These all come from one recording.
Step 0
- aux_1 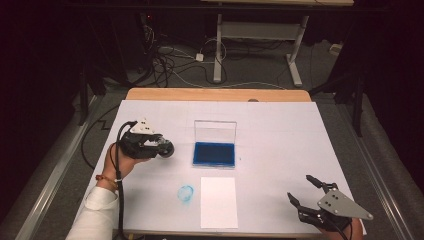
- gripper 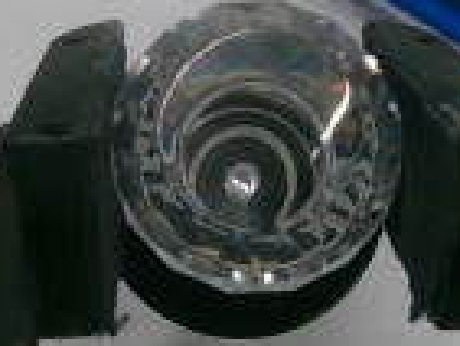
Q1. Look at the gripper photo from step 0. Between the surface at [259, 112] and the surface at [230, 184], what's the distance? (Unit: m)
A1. 0.010

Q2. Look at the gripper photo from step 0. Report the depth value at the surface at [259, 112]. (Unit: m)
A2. 0.091

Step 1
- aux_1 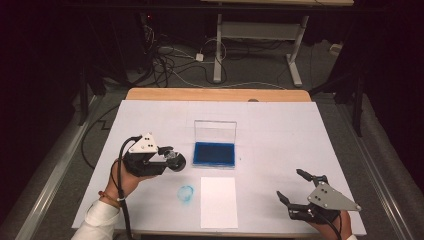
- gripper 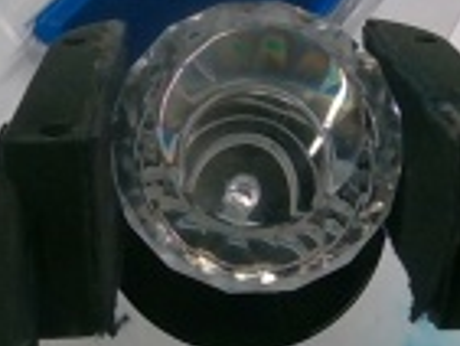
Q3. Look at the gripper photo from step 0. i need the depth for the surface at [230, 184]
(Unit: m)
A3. 0.089

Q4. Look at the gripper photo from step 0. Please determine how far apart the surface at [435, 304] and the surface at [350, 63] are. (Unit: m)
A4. 0.032

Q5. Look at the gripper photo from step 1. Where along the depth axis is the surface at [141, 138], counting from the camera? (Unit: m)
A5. 0.090

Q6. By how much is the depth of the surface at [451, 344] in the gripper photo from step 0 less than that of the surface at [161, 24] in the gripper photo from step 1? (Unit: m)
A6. 0.053

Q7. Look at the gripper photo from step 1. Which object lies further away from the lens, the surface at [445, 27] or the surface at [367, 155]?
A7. surface at [445, 27]

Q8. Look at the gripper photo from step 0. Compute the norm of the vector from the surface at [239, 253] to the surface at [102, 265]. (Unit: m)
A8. 0.016

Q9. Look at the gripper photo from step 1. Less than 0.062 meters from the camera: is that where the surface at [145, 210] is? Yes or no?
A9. No.

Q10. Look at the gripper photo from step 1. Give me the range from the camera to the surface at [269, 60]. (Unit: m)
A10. 0.092

